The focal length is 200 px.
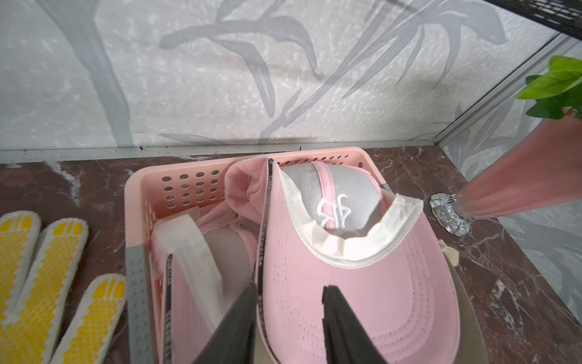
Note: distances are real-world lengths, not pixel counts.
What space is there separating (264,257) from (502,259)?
57.6 centimetres

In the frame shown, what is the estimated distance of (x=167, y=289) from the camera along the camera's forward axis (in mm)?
118

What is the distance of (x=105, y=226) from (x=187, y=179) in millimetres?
104

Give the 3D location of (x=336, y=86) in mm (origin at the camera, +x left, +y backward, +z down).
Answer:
(-78, -343, -149)

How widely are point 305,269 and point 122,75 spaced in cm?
26.4

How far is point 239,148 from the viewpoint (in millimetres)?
360

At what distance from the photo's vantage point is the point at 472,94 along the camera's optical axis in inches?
20.94

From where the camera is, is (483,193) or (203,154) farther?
(483,193)

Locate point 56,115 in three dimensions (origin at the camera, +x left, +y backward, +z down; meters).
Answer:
(0.259, -0.226, -0.068)

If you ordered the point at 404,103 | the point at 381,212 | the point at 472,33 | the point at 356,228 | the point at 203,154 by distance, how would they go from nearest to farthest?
the point at 356,228 → the point at 381,212 → the point at 203,154 → the point at 472,33 → the point at 404,103

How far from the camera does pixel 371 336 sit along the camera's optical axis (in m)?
0.156

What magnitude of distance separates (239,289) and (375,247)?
0.420 ft

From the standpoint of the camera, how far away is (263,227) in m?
0.148

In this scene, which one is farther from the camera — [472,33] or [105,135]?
[472,33]

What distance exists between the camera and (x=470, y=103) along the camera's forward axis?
0.568 m

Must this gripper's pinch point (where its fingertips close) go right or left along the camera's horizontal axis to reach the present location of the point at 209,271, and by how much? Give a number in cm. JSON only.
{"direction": "left", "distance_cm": 5.7}

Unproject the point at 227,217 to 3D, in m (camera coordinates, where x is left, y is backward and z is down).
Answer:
(0.068, -0.221, 0.037)

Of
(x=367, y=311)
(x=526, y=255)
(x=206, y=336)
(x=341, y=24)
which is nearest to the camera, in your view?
(x=206, y=336)

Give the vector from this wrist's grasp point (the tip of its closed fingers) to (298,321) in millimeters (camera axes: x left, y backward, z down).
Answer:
(-6, -48, 42)

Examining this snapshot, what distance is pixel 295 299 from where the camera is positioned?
0.491ft

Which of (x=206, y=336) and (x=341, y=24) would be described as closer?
(x=206, y=336)

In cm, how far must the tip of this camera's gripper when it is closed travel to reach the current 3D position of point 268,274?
4.2

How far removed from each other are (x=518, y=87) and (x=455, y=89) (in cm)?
17.0

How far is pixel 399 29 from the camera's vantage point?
30.2 centimetres

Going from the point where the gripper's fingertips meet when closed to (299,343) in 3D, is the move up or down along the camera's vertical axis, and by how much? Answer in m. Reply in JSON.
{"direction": "down", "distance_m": 0.051}

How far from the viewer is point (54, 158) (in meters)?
0.234

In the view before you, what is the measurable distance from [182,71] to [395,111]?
0.436 meters
